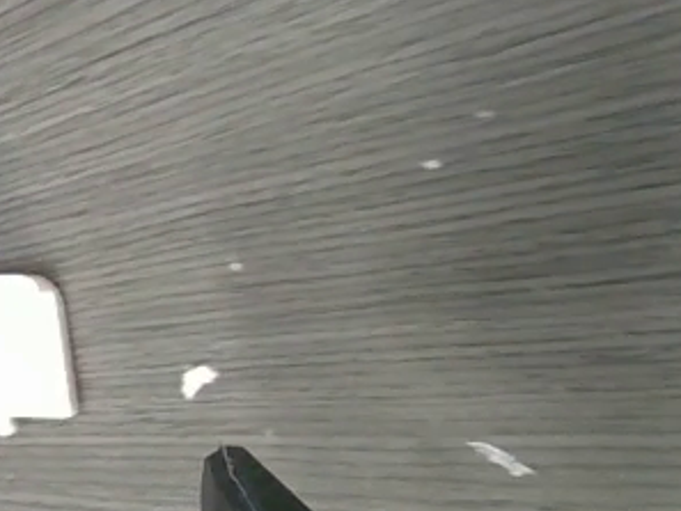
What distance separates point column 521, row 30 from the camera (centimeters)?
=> About 16.6cm.
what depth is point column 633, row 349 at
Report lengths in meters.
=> About 0.164m.
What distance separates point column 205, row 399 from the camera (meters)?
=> About 0.207m.
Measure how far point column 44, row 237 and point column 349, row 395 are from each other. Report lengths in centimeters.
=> About 8.3cm.
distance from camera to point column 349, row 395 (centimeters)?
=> About 19.0cm.
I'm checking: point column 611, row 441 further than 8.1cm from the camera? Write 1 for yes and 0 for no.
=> 1
